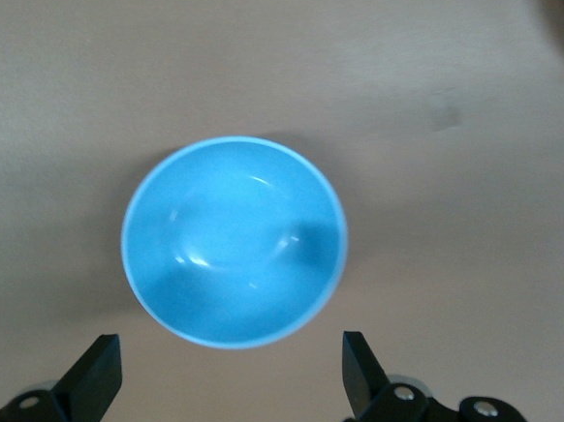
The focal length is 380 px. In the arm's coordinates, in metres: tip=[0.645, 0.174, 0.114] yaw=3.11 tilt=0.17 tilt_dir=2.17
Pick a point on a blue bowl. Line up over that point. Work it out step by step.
Blue bowl: at (233, 245)
Spot straight below the gripper: (227, 252)
Gap right in the image ≈ 0.005 m
Gap up in the image ≈ 0.004 m
Image right, in the arm's axes = (cos(yaw), sin(yaw)) = (cos(3.11), sin(3.11)) = (-1.000, 0.032)
Image up, in the arm's axes = (-sin(yaw), cos(yaw)) = (-0.032, -1.000)
Move = gap right × image right + gap up × image up = 0.005 × (-1.000, 0.032) + 0.004 × (-0.032, -1.000) = (-0.005, -0.004) m
Target = tip + move = (0.645, 0.174) + (-0.005, -0.004) = (0.640, 0.170) m
Distance to move = √((-0.005)² + (-0.004)²) = 0.006 m
Lined up already (within 0.02 m)? 0.006 < 0.02, so yes
